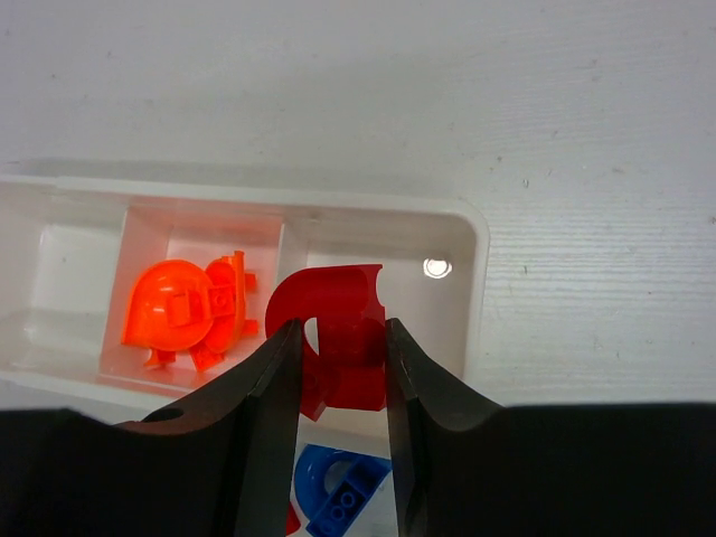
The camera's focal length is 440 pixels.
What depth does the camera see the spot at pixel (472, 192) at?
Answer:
Roughly 9.0 inches from the viewpoint.
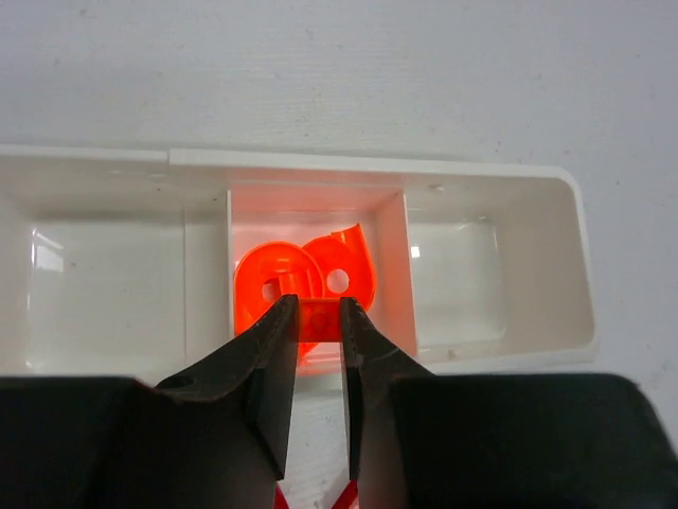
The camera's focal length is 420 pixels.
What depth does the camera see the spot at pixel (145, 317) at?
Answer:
Roughly 8.2 inches from the viewpoint.
